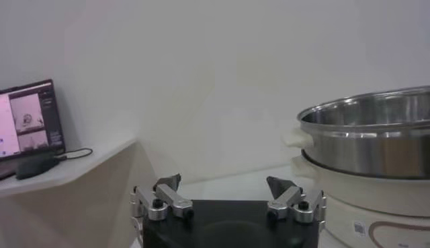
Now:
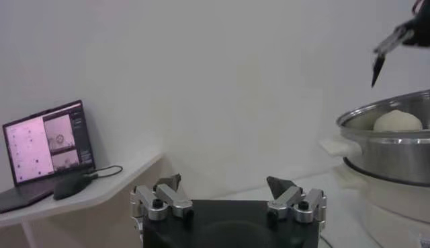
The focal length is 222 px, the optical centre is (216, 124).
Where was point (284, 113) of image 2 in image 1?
[256, 105]
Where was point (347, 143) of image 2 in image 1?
[302, 136]
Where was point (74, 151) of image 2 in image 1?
[43, 132]
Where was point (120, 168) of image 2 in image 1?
[90, 150]
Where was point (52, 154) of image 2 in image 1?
[19, 134]
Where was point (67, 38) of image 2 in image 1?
[37, 13]
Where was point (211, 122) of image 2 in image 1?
[186, 110]
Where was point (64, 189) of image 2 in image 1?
[29, 169]
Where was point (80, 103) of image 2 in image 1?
[50, 82]
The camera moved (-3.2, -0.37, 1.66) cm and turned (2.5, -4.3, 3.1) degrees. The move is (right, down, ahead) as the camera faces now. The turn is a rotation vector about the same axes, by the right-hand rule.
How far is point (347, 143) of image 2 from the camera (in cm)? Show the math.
In image 1: (302, 136)
Lens distortion: small
Without the rotation = (302, 136) rotated by (-2.5, 4.3, -3.1) degrees = (323, 141)
Shift in x = 323 − 347 = -24 px
Pixels from centre = 323 − 216 = 107 px
Depth = (focal length × move right − pixels from centre × move ahead) / shift = (222 × (-3.2) − 107 × 1.66) / (-24) = (-710.4 − 177.62) / (-24) = -888.02 / (-24) = 37.0 cm
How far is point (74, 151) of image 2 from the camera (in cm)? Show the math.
In image 1: (43, 132)
Lens distortion: small
Without the rotation = (43, 132) rotated by (-2.5, 4.3, -3.1) degrees = (69, 149)
Shift in x = 69 − 74 = -5 px, too small to triangulate
Depth ≈ 77.9 cm
